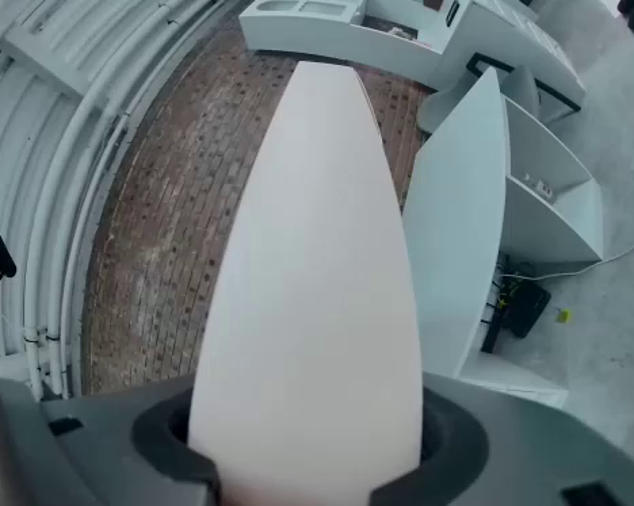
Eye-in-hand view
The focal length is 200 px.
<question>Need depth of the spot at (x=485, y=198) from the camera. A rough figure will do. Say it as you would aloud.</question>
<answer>forty centimetres</answer>
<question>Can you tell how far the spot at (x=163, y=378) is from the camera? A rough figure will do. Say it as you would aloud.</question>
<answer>eighty-eight centimetres</answer>
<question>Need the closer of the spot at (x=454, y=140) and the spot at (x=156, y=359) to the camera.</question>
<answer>the spot at (x=454, y=140)</answer>
